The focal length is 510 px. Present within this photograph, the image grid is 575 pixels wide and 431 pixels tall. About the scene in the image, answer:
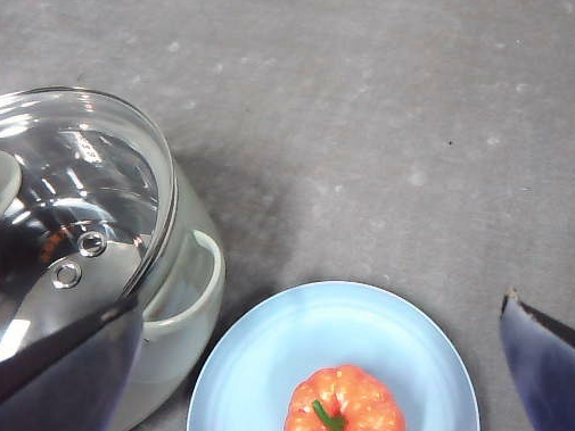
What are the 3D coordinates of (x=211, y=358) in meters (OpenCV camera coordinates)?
(-0.056, 0.106, 0.386)

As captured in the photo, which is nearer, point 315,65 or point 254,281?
point 254,281

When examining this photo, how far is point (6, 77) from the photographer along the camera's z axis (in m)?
0.666

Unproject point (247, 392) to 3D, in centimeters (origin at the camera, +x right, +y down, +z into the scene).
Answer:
(-3.0, 13.3, 39.1)

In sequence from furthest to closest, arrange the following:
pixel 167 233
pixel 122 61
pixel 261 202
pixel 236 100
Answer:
1. pixel 122 61
2. pixel 236 100
3. pixel 261 202
4. pixel 167 233

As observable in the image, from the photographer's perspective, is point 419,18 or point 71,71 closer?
point 419,18

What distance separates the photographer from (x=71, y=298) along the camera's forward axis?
43.5 centimetres

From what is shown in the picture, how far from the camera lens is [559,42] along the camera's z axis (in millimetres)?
550

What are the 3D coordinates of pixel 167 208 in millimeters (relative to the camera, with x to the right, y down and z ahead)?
(-74, -4, 326)

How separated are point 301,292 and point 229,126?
9.03 inches

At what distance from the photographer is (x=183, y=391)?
0.402m

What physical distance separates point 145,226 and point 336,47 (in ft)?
1.047

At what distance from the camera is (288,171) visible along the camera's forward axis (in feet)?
1.674

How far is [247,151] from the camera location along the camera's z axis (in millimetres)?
534

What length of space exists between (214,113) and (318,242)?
0.210 m

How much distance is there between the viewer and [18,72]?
26.33 inches

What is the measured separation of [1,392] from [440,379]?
1.102ft

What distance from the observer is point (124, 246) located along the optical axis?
457 millimetres

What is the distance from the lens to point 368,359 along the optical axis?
389 millimetres

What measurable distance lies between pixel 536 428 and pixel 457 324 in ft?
0.977

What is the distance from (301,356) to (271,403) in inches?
1.58

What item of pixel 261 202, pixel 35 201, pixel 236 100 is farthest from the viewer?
pixel 236 100
